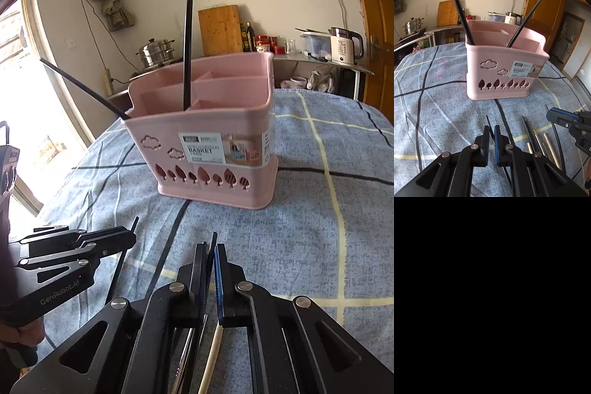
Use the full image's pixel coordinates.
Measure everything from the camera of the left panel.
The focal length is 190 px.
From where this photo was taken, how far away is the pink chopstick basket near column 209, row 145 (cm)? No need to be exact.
~15 centimeters
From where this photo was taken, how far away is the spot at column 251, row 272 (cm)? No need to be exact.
~14 centimeters
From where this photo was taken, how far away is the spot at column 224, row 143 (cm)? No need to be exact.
~14 centimeters
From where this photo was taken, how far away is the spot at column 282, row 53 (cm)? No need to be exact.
~90 centimeters
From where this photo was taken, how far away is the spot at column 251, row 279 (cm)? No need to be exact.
~14 centimeters
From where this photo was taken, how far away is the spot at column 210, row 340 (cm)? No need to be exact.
~11 centimeters
